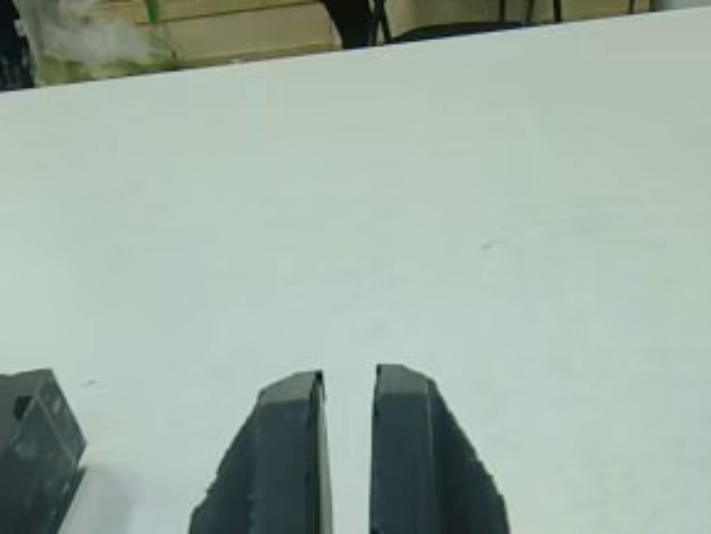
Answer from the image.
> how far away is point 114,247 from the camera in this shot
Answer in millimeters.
The depth is 335 mm.
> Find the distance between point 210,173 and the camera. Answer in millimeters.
416 mm.
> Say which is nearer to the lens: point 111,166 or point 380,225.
Closer: point 380,225
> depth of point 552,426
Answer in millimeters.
181 mm, roughly.
